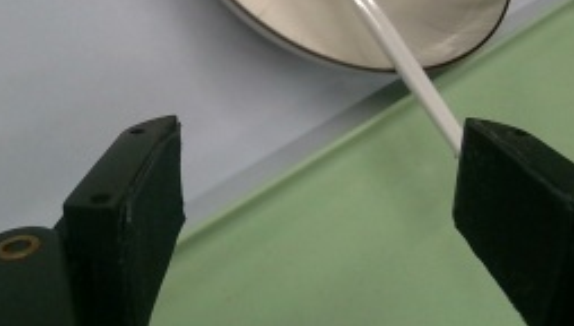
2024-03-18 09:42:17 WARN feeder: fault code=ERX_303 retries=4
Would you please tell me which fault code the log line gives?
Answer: ERX_303
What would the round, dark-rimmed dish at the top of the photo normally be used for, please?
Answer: Holding or serving food
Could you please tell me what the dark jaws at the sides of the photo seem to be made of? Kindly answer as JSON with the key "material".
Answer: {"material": "plastic or rubber"}
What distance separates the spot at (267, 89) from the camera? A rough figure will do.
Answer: 22 cm.
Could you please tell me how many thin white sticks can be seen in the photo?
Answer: Just one
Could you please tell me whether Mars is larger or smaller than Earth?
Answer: Mars is smaller than Earth, with about half its diameter.
